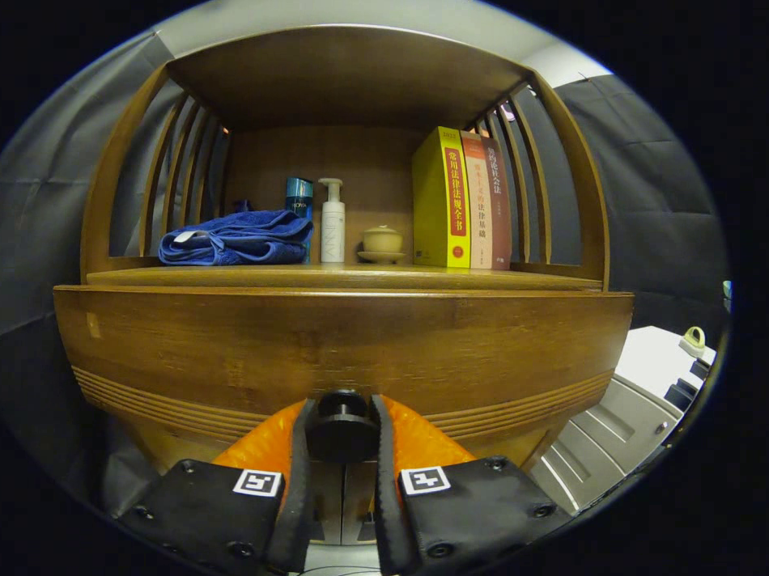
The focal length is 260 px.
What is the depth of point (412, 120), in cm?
48.6
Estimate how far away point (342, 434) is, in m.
0.113
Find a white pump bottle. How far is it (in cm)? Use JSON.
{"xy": [333, 216], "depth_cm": 55.3}
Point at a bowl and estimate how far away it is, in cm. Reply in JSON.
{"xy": [383, 240], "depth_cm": 52.4}
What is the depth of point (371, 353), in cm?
15.9
